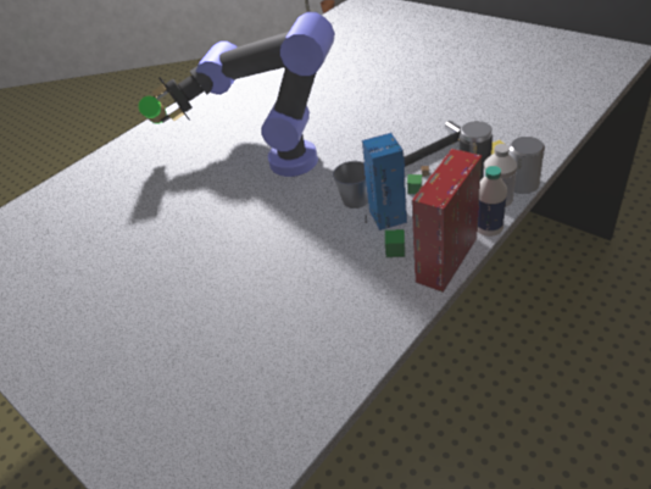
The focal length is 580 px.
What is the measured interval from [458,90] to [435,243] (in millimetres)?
770

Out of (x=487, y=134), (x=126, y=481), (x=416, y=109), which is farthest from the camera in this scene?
(x=416, y=109)

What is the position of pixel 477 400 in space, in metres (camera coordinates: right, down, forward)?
(0.471, 0.484, 1.814)

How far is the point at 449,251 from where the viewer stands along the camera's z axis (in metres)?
1.076

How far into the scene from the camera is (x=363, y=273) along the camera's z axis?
1.188 metres

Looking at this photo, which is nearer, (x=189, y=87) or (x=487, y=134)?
(x=487, y=134)

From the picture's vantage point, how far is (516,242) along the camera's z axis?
2275 millimetres

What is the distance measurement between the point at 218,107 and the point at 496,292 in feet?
3.823

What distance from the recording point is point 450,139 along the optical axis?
1.447 metres

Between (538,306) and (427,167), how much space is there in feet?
3.015

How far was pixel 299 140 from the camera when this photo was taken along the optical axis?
1426 millimetres

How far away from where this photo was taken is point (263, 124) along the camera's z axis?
4.507 ft

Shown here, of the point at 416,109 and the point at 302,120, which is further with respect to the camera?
the point at 416,109

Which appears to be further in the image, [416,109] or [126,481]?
[416,109]

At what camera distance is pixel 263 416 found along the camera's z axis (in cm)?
98.5

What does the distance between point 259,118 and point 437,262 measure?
0.828 metres

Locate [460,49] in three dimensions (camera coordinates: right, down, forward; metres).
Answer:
(0.428, -0.620, 1.829)

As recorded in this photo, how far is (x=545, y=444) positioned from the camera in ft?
5.529

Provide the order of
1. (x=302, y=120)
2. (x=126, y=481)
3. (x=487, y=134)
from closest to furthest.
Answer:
(x=126, y=481) < (x=487, y=134) < (x=302, y=120)

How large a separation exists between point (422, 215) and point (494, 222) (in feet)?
0.814

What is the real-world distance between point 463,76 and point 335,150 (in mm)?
496

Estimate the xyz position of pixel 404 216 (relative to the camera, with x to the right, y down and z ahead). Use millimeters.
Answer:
(171, -61, 1264)

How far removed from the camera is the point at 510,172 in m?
1.209
